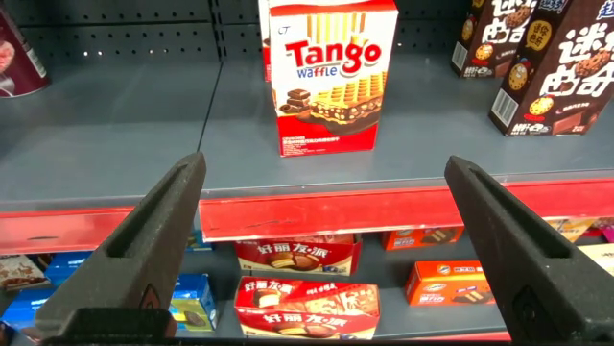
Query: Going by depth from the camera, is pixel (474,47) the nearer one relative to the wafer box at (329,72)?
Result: No
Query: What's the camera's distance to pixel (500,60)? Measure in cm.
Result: 40.7cm
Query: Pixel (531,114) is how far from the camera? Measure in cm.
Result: 31.0cm
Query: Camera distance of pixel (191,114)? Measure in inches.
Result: 14.5in
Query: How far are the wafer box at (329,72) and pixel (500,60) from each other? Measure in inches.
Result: 11.3in
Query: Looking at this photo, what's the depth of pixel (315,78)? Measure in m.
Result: 0.262m
